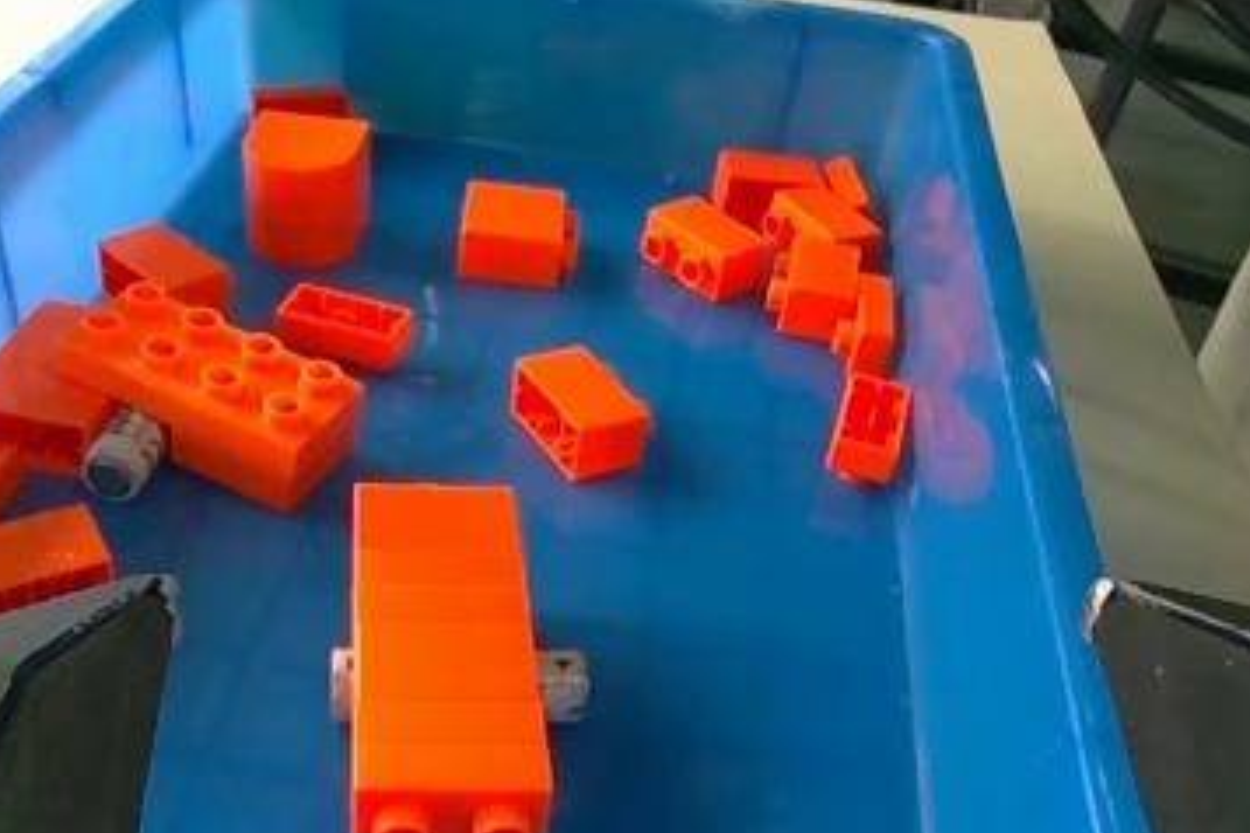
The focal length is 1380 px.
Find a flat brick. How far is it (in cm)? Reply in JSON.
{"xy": [446, 670], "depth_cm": 22.1}
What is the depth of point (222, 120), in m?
0.43
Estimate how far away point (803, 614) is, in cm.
28.3
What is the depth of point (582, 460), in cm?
30.7
